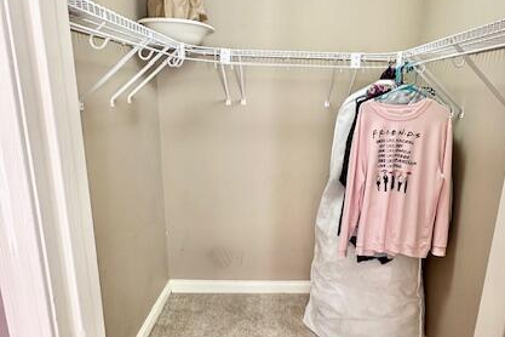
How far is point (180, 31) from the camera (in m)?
1.67
